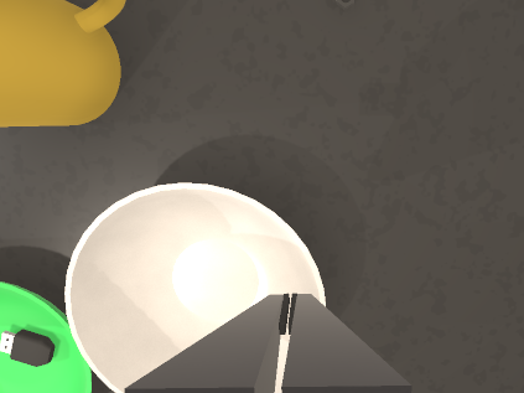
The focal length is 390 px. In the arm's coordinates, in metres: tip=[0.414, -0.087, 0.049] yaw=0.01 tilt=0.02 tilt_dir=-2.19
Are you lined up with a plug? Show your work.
Plug: pixel (27, 347)
Spot straight below the gripper: (297, 252)
Offset right in the image ~ -0.179 m
Offset up in the image ~ -0.069 m
Image right, in the arm's axes = (cos(yaw), sin(yaw)) = (cos(0.01), sin(0.01)) = (1.000, 0.010)
Image up, in the arm's axes = (-sin(yaw), cos(yaw)) = (-0.010, 1.000)
Move = offset right * image right + offset up * image up = -0.179 * (1.000, 0.010) + (-0.069) * (-0.010, 1.000) = (-0.178, -0.071) m
New position = tip + move = (0.414, -0.087) + (-0.178, -0.071) = (0.236, -0.158) m
Distance to move = sqrt((-0.178)**2 + (-0.071)**2) = 0.192 m
Lined up (within 0.02 m)? 0.192 >= 0.02, so no
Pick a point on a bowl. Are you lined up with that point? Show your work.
Bowl: pixel (177, 275)
Spot straight below the gripper: (297, 252)
Offset right in the image ~ -0.079 m
Offset up in the image ~ -0.023 m
Image right, in the arm's axes = (cos(yaw), sin(yaw)) = (cos(0.01), sin(0.01)) = (1.000, 0.010)
Image up, in the arm's axes = (-sin(yaw), cos(yaw)) = (-0.010, 1.000)
Move = offset right * image right + offset up * image up = -0.079 * (1.000, 0.010) + (-0.023) * (-0.010, 1.000) = (-0.079, -0.024) m
New position = tip + move = (0.414, -0.087) + (-0.079, -0.024) = (0.335, -0.111) m
Distance to move = sqrt((-0.079)**2 + (-0.024)**2) = 0.083 m
Lined up (within 0.02 m)? 0.083 >= 0.02, so no
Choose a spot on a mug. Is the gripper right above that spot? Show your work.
Mug: pixel (53, 53)
Spot straight below the gripper: (297, 252)
Offset right in the image ~ -0.103 m
Offset up in the image ~ 0.103 m
Image right, in the arm's axes = (cos(yaw), sin(yaw)) = (cos(0.01), sin(0.01)) = (1.000, 0.010)
Image up, in the arm's axes = (-sin(yaw), cos(yaw)) = (-0.010, 1.000)
Move = offset right * image right + offset up * image up = -0.103 * (1.000, 0.010) + 0.103 * (-0.010, 1.000) = (-0.104, 0.102) m
New position = tip + move = (0.414, -0.087) + (-0.104, 0.102) = (0.310, 0.015) m
Distance to move = sqrt((-0.104)**2 + 0.102**2) = 0.146 m
Lined up (within 0.02 m)? 0.146 >= 0.02, so no
